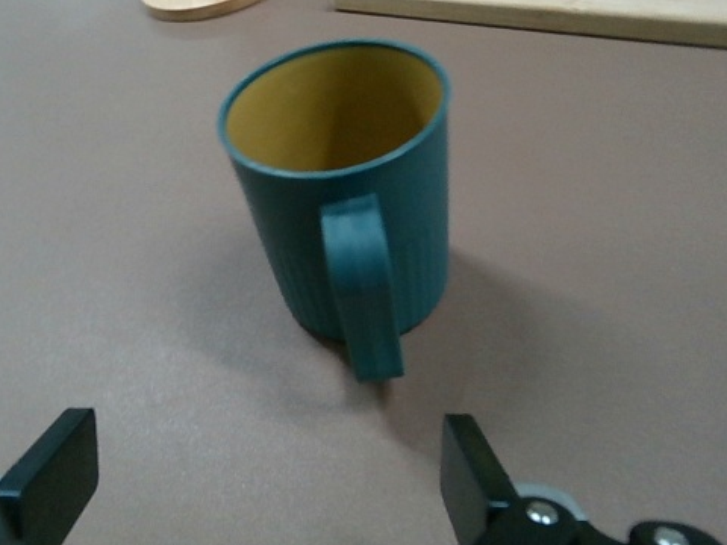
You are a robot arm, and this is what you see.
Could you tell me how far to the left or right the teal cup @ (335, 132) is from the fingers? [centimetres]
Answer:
right by 2.2
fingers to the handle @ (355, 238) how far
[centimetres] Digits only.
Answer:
6.3
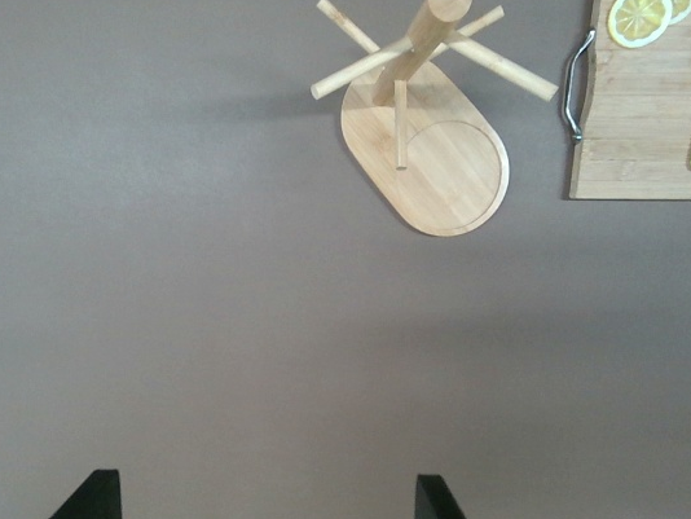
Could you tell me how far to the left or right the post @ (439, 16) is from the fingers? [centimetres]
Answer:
right by 8.7
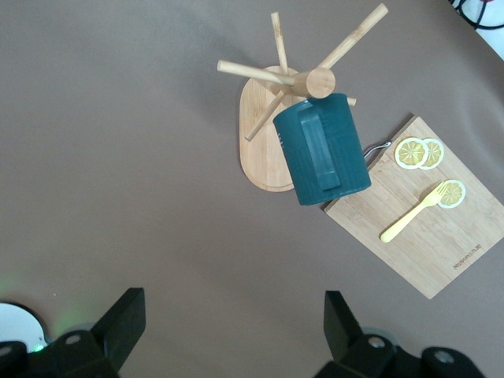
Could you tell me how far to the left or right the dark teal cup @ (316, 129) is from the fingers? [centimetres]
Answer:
right by 6.5
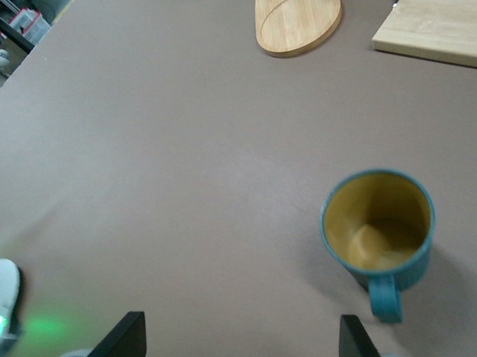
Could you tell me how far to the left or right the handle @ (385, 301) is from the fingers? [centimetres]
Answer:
right by 9.4
